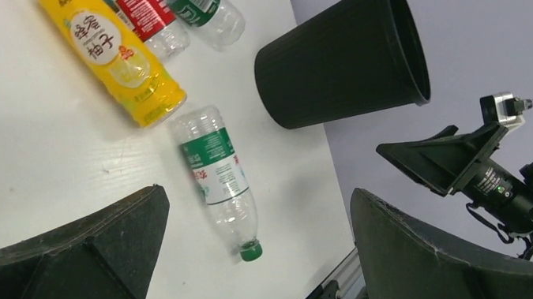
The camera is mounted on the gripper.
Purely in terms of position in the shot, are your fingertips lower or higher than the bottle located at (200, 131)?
lower

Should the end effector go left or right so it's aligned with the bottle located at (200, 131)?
left

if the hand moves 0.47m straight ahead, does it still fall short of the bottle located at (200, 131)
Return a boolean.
false

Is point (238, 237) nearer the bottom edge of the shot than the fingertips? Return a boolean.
true

